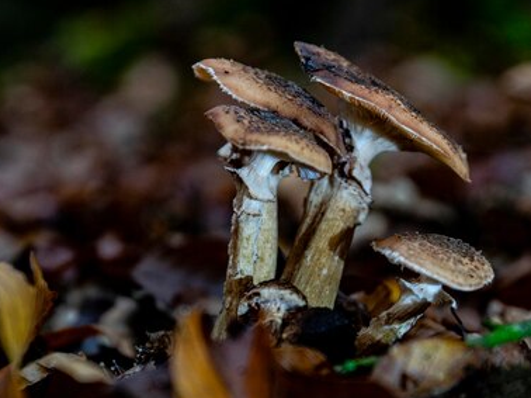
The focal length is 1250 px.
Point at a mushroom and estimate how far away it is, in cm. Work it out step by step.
Location: (353, 172)
Edges: (311, 304), (381, 82)
Size in the image = √((381 − 311)² + (304 − 82)²) = 233 px
Real size ≈ 8.0 cm
Distance from the camera = focal length × real size ÷ size in the image = 1250 × 8.0 ÷ 233 = 42.9 cm
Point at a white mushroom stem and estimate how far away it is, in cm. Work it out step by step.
Location: (250, 231)
Edges: (224, 338), (264, 152)
Size in the image = √((264 − 224)² + (338 − 152)²) = 190 px
Real size ≈ 6.5 cm
Distance from the camera = focal length × real size ÷ size in the image = 1250 × 6.5 ÷ 190 = 42.8 cm
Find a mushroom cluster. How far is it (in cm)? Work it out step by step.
Location: (318, 158)
Edges: (222, 338), (346, 59)
Size in the image = √((346 − 222)² + (338 − 59)²) = 305 px
Real size ≈ 10.1 cm
Distance from the camera = focal length × real size ÷ size in the image = 1250 × 10.1 ÷ 305 = 41.4 cm
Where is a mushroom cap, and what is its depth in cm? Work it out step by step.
Location: (381, 106)
Edges: (295, 44), (469, 177)
Size in the image = √((469 − 295)² + (177 − 44)²) = 219 px
Real size ≈ 7.1 cm
Distance from the camera = focal length × real size ÷ size in the image = 1250 × 7.1 ÷ 219 = 40.5 cm
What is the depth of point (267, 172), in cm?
42.0
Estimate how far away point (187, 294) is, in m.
0.497
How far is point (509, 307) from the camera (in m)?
0.473
